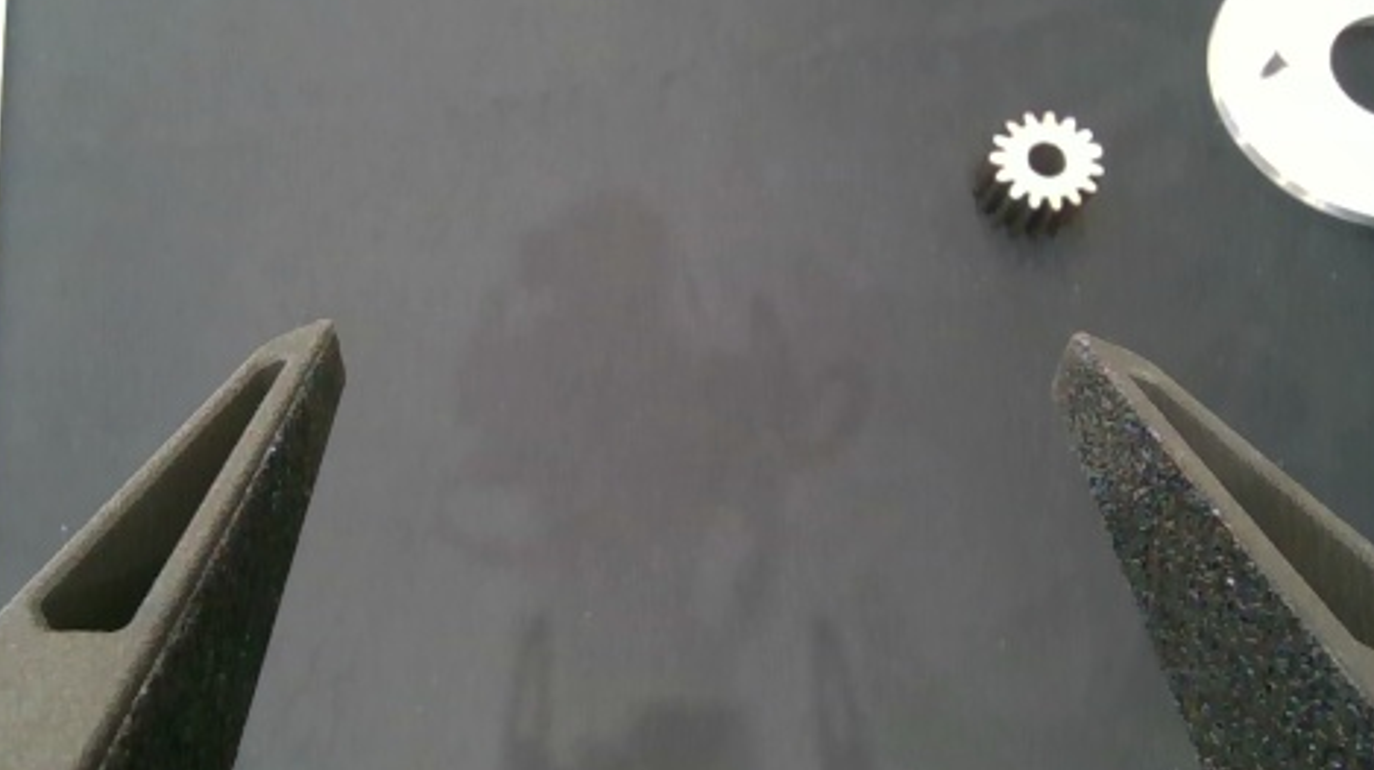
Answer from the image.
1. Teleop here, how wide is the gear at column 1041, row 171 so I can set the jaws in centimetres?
3.9cm.
